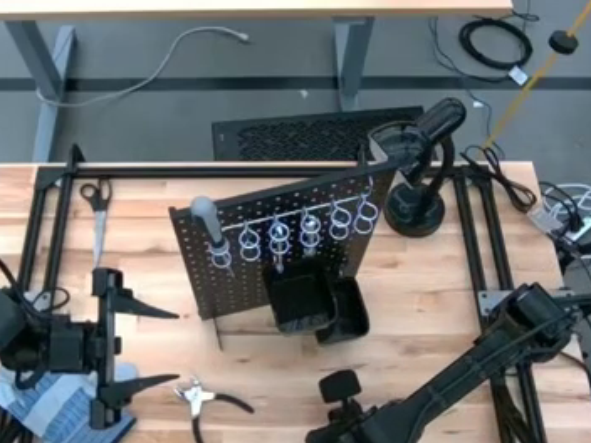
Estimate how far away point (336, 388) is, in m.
0.86
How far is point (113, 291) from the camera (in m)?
0.59
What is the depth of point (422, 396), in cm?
66.6
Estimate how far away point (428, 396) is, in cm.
66.3
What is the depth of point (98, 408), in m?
0.58
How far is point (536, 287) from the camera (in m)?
0.67
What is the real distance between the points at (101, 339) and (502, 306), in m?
0.48
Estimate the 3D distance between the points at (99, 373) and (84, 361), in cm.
2.2
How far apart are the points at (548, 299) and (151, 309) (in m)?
0.48
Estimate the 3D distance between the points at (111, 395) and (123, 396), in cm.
1.4
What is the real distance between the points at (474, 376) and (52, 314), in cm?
48.8
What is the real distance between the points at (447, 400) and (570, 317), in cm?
18.1
